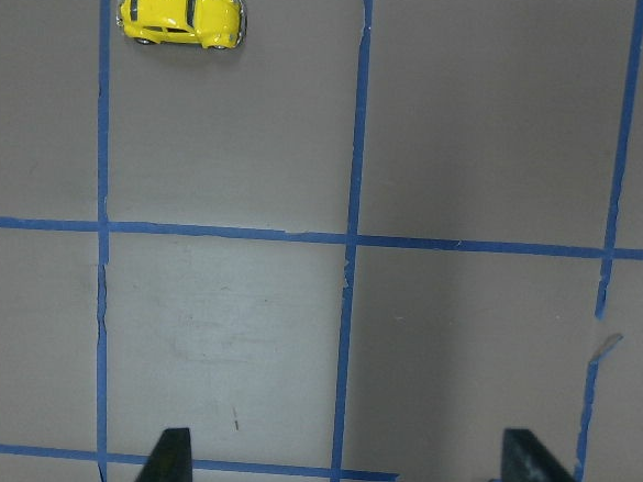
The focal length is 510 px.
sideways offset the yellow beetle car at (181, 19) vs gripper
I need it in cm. 11.9 cm to the left.
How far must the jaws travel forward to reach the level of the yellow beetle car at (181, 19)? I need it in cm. Roughly 30.3 cm.
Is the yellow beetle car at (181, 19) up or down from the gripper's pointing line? Up.
